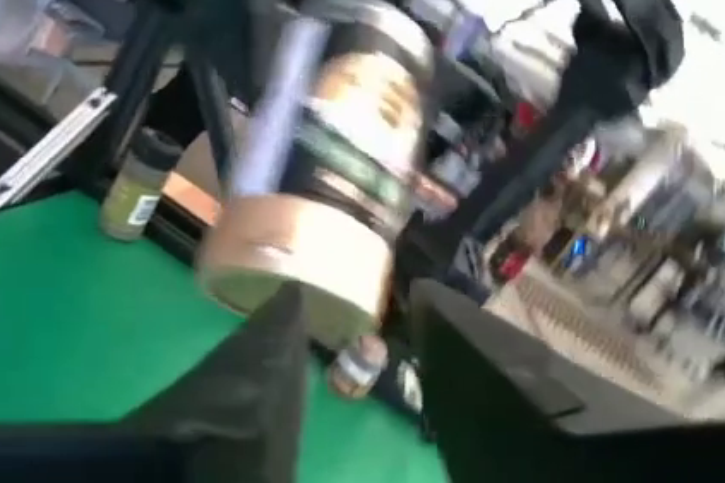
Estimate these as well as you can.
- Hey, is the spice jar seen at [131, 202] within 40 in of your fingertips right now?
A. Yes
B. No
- A
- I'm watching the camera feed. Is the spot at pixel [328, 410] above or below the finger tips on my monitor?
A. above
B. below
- B
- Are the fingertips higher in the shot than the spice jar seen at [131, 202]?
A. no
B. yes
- A
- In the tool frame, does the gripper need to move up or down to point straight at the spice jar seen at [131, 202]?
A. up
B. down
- B
